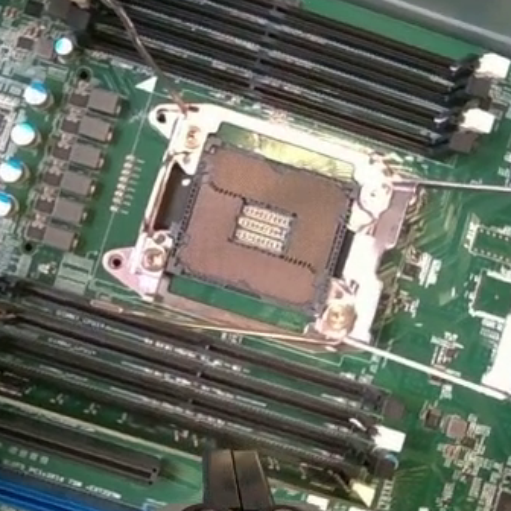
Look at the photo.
Q1. Ignoring the half of the frame that the part of the green motherboard at x=485, y=467 is missing from, which half remains to look at, right or left? Format: JSON
A1. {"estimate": "right"}

Q2. If the image centre were the origin and the x-axis pointed right, would the green motherboard at x=485, y=467's x value be positive or negative? Format: JSON
A2. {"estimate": "positive"}

